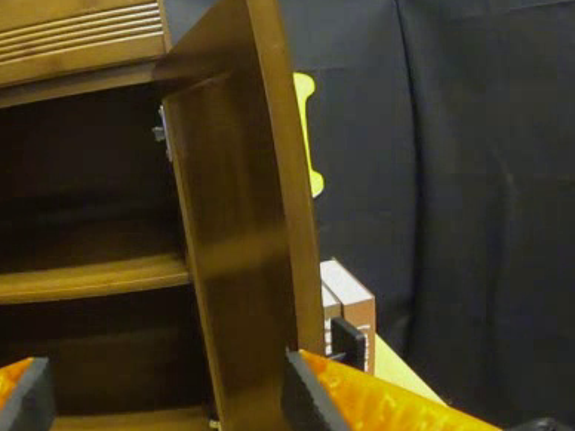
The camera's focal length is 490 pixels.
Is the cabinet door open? Yes, it is open.
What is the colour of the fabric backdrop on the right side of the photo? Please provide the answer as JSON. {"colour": "black"}
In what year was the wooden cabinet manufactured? The photo cannot show this.
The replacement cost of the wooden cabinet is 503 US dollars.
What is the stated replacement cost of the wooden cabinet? The stated replacement cost of the wooden cabinet is 503 US dollars.
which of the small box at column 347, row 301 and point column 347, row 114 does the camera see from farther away Point column 347, row 114, it's more distant.
